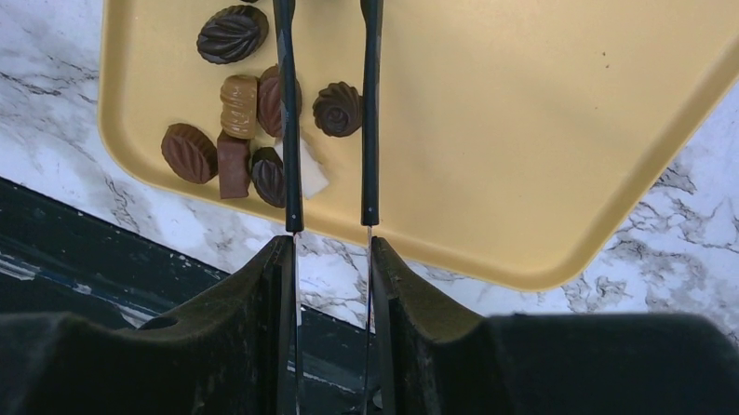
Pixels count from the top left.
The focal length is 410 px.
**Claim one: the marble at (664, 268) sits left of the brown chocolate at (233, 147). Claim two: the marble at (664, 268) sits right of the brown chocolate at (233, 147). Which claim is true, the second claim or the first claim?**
The second claim

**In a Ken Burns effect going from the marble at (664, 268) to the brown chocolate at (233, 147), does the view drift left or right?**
Left

